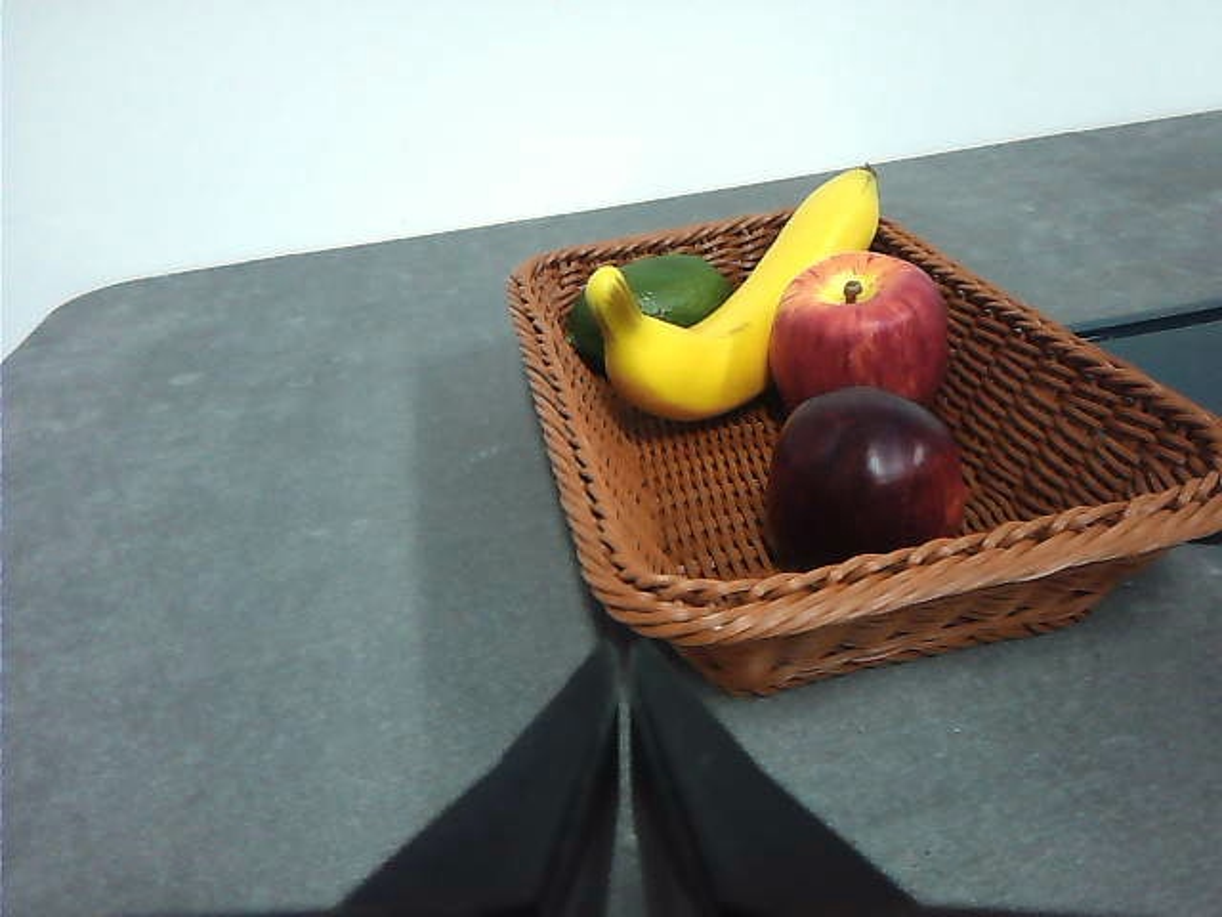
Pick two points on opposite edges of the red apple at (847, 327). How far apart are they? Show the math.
Real size ~ 6.6 cm
Endpoints: (773, 330), (948, 325)
Size in the image = sqrt((948 - 773)**2 + (330 - 325)**2) = 175 px
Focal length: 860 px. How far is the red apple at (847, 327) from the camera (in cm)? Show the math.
Depth = focal length * real size / size in the image = 860 * 6.6 / 175 = 32.4 cm
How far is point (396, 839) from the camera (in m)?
0.24
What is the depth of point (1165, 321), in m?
0.45
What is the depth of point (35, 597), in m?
0.35
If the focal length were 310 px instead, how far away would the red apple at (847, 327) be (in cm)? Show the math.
Depth = focal length * real size / size in the image = 310 * 6.6 / 175 = 11.7 cm
